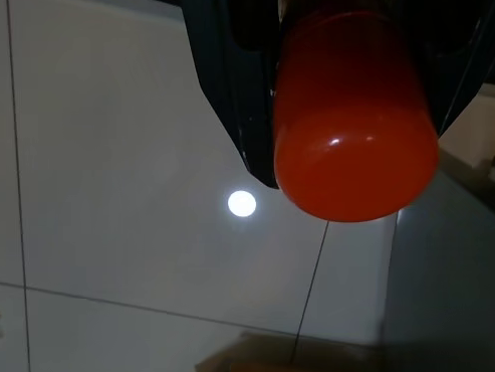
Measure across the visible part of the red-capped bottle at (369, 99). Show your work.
Actual span: about 2.5 cm
Opposite edges: (274, 99), (425, 99)
Apparent span = 425 - 274 = 151 px
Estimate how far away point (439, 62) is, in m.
0.068
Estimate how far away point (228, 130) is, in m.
0.077
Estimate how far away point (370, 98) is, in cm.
6.0
